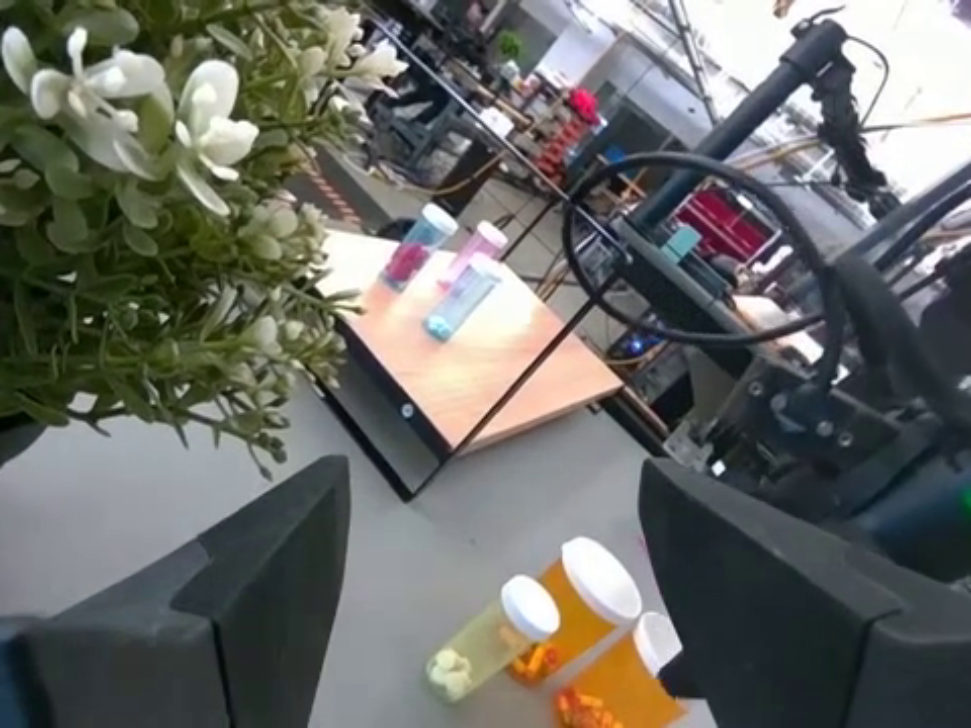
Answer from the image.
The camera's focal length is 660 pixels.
In the plane perpendicular to the gripper's axis, the tool must move to align with the round white cap @ (601, 579) by six centimetres right and fourteen centimetres down.
The distance from the camera to the round white cap @ (601, 579) comes out to thirty centimetres.
